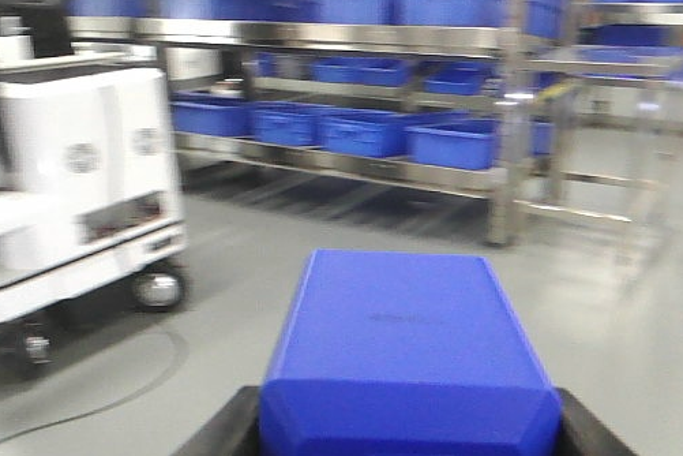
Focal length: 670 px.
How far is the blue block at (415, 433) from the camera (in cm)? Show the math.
Actual size ≈ 4.8 cm
Edge pixels: (261, 433), (556, 433)
Apparent size = 556 − 261 = 295 px
Distance = focal length × actual size ÷ apparent size = 670 × 4.8 ÷ 295 = 10.9 cm
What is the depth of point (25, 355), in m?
2.030
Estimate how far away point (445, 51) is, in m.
2.634
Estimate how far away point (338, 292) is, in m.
0.177
